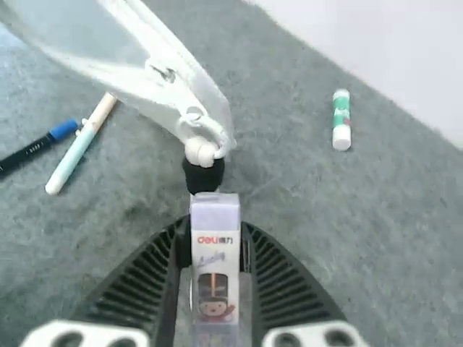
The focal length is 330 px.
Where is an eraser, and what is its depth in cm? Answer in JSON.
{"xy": [215, 252], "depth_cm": 12.1}
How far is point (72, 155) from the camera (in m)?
0.306
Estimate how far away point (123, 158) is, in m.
0.321
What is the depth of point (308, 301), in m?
0.086
